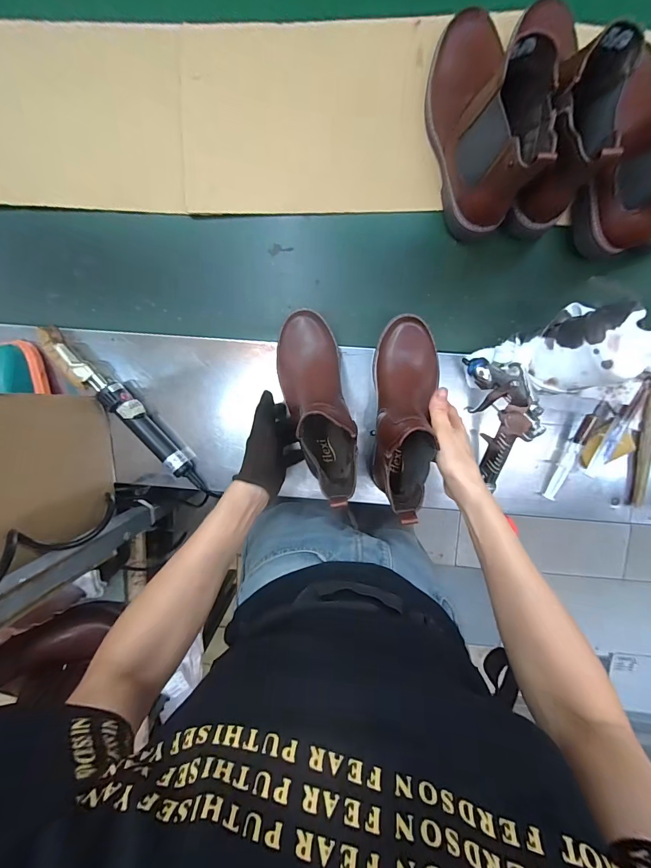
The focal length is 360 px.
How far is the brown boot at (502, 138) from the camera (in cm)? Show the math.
Endpoints: (480, 8), (461, 241)
True span ≈ 28.4 cm
Span in the image = sqrt((480 - 461)^2 + (241 - 8)^2) = 234 px
Distance = focal length * true span / span in the image = 360 * 28.4 / 234 = 43.7 cm
